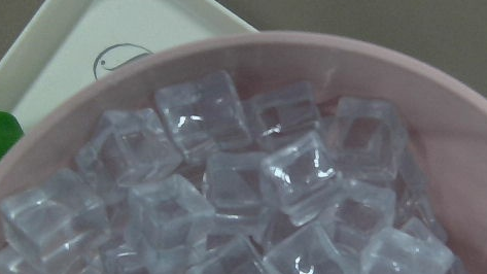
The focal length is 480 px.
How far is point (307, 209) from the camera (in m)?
0.161
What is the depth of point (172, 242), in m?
0.152
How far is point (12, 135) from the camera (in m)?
0.198
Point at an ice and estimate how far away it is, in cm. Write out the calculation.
Position in the image: (300, 174)
Edges: (268, 199), (333, 163)
Size in the image = √((333 − 268)² + (199 − 163)²) = 74 px
Physical size ≈ 2.5 cm
Distance = focal length × physical size / size in the image = 480 × 2.5 / 74 = 16.2 cm
